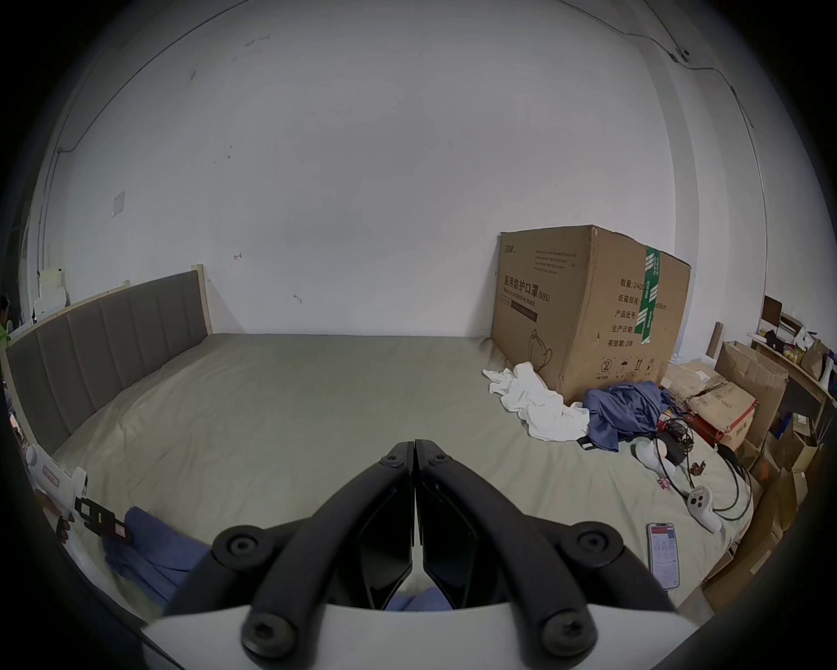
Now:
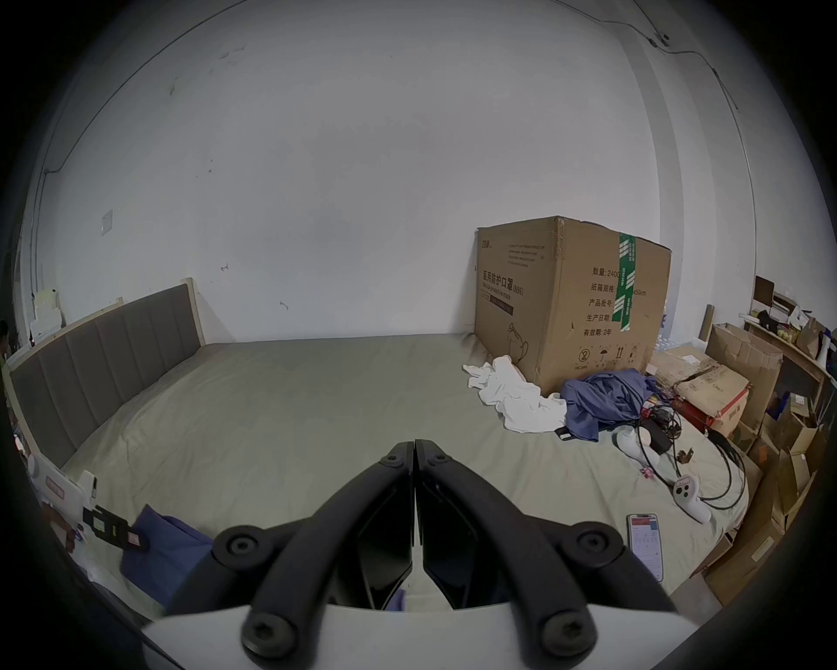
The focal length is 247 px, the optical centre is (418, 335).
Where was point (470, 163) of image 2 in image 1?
[496, 166]
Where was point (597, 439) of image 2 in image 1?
[617, 449]
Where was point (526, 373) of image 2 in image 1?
[548, 381]
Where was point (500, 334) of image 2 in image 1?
[521, 341]
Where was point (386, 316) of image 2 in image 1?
[402, 316]
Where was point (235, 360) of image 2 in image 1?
[244, 351]
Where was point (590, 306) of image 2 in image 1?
[615, 317]
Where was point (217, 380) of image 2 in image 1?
[224, 371]
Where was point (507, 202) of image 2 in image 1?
[530, 208]
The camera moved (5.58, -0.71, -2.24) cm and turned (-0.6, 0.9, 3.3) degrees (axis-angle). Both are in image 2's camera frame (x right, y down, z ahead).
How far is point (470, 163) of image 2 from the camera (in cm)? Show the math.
Same point in image 1: (496, 166)
Lens distortion: too large to triangulate
Depth ≈ 92.9 cm
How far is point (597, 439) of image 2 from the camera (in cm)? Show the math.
Same point in image 1: (617, 449)
Lens distortion: too large to triangulate
Depth ≈ 45.3 cm
